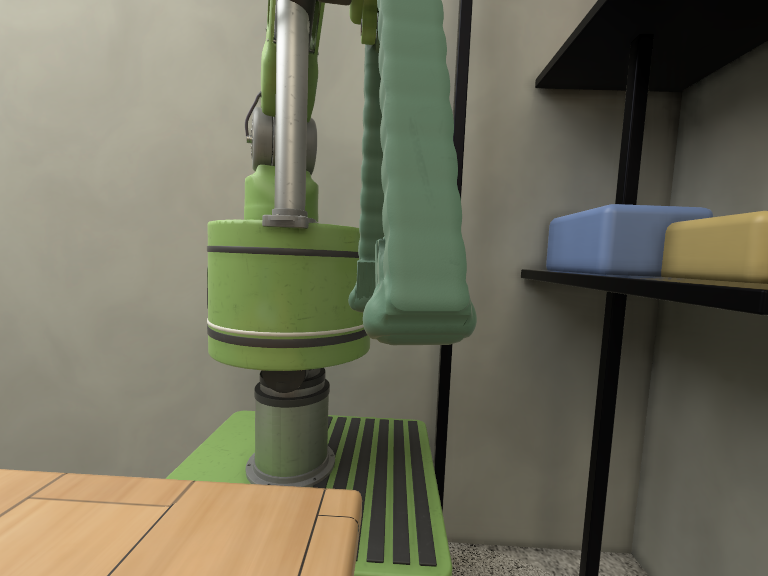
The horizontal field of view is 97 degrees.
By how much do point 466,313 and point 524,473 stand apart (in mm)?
1323

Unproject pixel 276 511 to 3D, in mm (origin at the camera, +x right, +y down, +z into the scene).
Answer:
(-116, 242, 371)

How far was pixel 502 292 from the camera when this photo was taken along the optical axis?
1137 millimetres

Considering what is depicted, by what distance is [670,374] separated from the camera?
1.07 meters

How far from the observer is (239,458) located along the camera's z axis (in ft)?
2.64

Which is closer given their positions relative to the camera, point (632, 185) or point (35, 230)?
point (632, 185)

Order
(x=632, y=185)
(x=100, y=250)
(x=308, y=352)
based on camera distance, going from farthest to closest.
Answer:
(x=100, y=250) → (x=632, y=185) → (x=308, y=352)

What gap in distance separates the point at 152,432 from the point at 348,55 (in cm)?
144.7

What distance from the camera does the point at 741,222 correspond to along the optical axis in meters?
0.63

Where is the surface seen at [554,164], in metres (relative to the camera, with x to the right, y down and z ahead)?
(0.547, -0.396, 1.097)

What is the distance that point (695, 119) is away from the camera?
3.331ft

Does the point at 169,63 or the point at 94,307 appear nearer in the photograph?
the point at 169,63

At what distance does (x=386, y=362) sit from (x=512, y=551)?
79.4cm

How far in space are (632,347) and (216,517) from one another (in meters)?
1.27

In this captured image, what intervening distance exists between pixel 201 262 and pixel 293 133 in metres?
0.78

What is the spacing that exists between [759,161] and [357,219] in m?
1.05

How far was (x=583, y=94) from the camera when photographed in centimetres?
107.6

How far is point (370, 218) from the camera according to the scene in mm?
262

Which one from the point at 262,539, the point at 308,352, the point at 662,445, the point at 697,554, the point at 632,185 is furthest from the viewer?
the point at 662,445

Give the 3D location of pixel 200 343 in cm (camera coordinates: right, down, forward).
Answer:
(-63.5, 19.2, 118.4)

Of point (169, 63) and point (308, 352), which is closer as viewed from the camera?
point (308, 352)

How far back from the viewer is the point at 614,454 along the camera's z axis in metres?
1.17

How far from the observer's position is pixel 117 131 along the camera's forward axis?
1.13 metres
